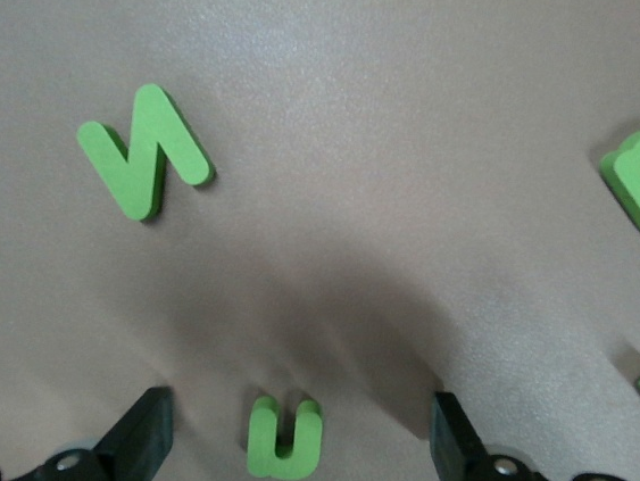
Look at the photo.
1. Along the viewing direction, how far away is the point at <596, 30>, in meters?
0.130 m
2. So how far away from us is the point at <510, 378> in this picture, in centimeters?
14.3 cm
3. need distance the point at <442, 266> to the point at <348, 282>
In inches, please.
1.2 in
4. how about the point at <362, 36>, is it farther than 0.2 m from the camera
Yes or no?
no
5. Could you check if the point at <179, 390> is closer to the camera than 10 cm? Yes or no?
no
